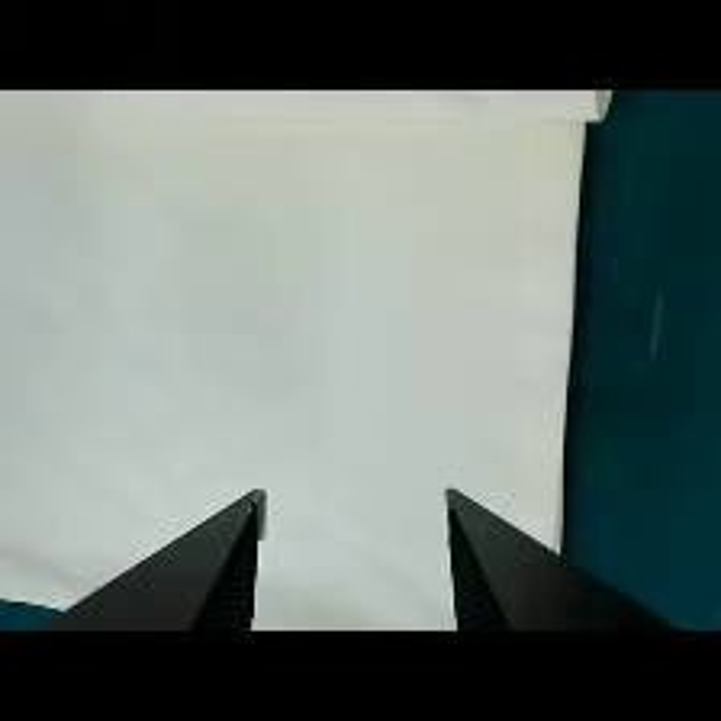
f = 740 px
What depth does the camera see the point at (403, 568) at? Give it in inches. Number only.
12.7
Tell me the distance from the viewpoint to the point at (539, 416). Give it in inches. Number only.
11.3
Of the point at (436, 455) and the point at (111, 484), which one is farther from the camera?
point at (111, 484)
What's the z-distance of the point at (220, 268) from the camera? Give it in inches. Number only.
12.2
Taking depth into account, what's the distance between the point at (111, 484) and the point at (539, 416)? Give it in inches. Number only.
7.8
Kindly provide the distance between the point at (436, 455) and the point at (220, 268). Give it in inches. Number only.
4.7
